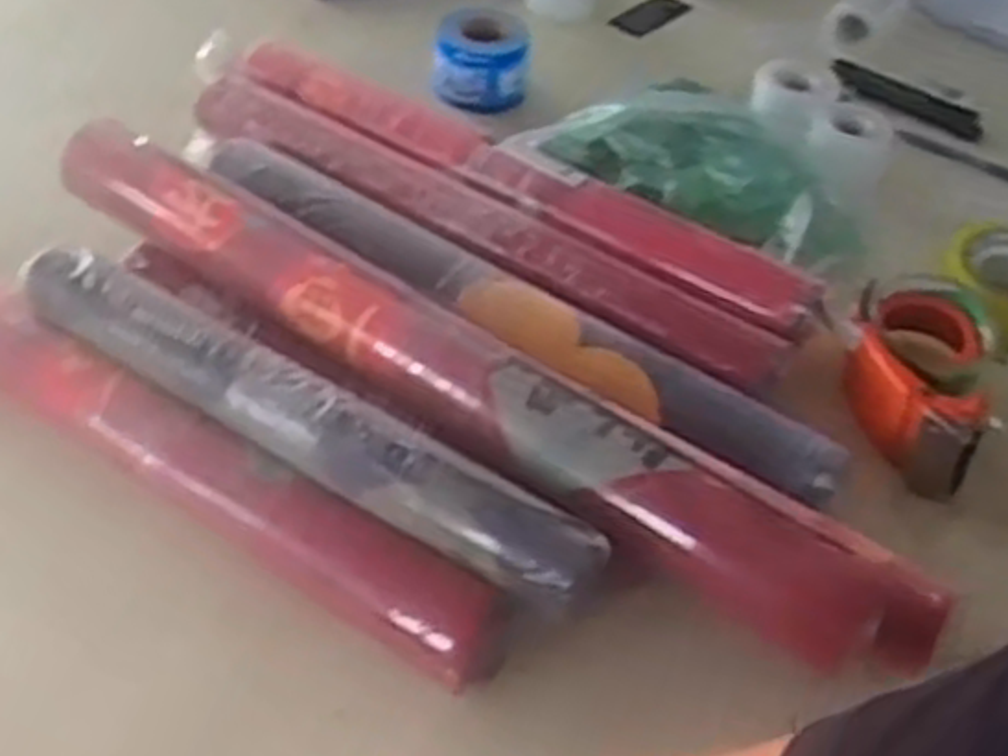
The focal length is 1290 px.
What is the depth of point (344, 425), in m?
0.702
